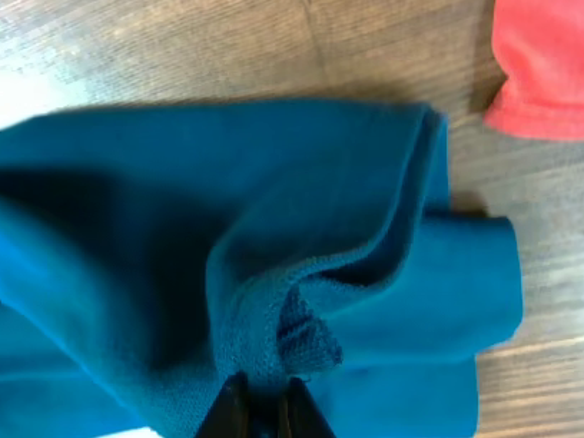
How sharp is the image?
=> The image is rather soft and a little blurry.
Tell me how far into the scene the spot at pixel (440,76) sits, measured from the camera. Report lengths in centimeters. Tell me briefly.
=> Estimated at 20.9 cm.
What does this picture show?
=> A dark gripper is at a rumpled piece of blue cloth on a wood-grain surface, with part of a red item in the upper right corner.
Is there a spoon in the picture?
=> No, there isn't.
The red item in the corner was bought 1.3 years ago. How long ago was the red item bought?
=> The red item was bought 1.3 years ago.
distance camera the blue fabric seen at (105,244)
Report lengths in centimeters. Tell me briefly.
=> The camera is 23.1 cm from the blue fabric seen at (105,244).
